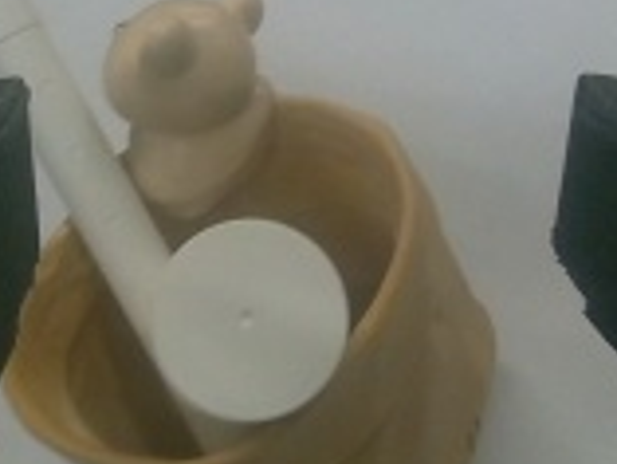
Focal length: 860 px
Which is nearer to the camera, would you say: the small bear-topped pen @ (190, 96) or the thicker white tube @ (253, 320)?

the thicker white tube

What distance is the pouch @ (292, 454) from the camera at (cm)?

12.4 centimeters

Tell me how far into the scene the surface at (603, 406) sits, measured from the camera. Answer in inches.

7.5 inches

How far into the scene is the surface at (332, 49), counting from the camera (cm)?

28.4 centimeters

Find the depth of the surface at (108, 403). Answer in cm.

16.0 centimeters

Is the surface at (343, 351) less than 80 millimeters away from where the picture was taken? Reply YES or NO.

NO

